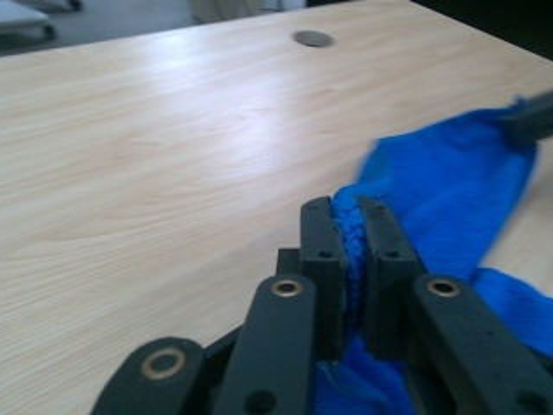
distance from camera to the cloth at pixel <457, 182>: 24.8 centimetres
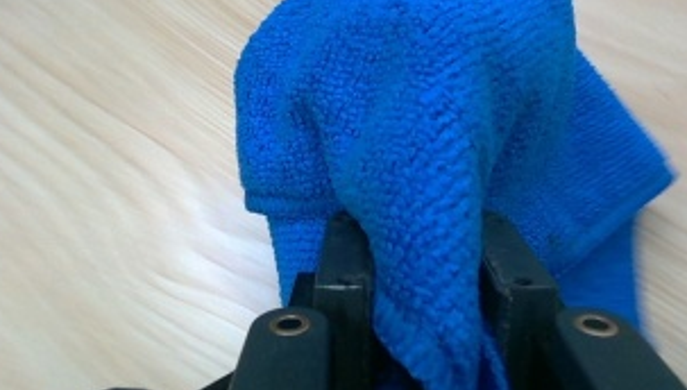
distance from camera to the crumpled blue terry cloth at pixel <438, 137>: 8.2 centimetres
